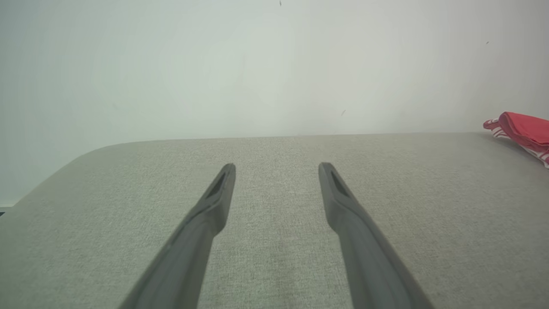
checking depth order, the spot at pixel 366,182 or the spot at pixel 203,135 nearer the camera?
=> spot at pixel 366,182
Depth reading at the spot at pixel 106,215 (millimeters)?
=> 232
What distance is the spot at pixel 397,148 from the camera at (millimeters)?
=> 373
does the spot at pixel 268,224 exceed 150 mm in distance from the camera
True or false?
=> True.
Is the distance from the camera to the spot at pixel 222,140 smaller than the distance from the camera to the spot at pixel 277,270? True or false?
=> False.
